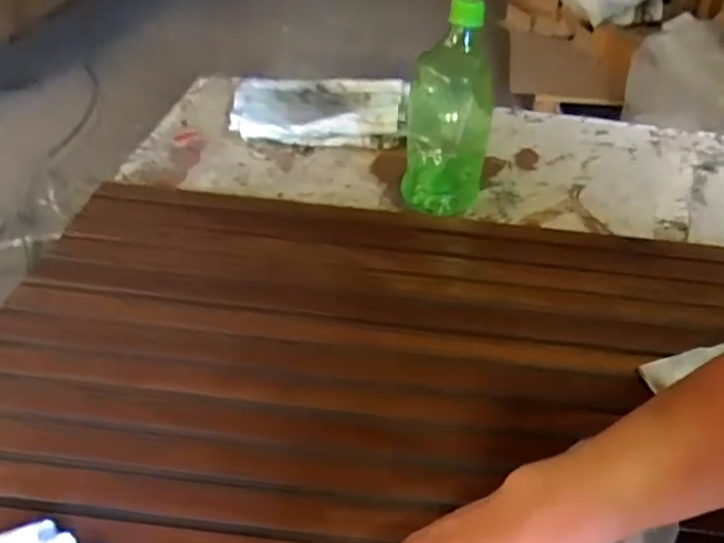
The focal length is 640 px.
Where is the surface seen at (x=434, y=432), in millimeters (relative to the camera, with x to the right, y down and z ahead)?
(54, 118, 461)

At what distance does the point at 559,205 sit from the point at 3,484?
1.832 feet

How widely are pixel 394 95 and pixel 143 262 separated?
388 millimetres

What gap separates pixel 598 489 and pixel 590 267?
1.140 ft

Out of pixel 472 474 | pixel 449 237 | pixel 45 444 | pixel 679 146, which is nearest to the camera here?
pixel 472 474

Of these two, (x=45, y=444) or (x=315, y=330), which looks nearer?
(x=45, y=444)

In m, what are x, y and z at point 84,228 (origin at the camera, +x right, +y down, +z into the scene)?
(-0.261, -0.040, 0.663)

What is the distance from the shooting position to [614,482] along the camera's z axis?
0.932ft

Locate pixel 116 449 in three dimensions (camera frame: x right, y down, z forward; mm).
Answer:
(-168, 125, 472)

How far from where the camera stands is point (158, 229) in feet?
2.144

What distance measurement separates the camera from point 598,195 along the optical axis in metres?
0.710

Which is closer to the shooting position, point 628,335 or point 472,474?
point 472,474

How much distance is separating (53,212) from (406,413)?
77.20 inches

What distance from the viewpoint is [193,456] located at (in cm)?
46.6

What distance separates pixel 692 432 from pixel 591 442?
0.162ft

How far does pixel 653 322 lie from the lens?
0.535 m

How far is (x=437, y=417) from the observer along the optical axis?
47.1 cm

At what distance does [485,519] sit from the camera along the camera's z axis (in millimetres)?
284

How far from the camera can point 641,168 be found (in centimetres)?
75.9

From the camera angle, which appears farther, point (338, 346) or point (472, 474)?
point (338, 346)

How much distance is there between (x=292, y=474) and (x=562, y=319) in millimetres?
262

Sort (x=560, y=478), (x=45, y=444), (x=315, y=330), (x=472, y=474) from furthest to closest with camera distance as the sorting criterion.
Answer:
(x=315, y=330) > (x=45, y=444) > (x=472, y=474) > (x=560, y=478)

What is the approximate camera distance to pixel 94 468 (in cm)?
46.0
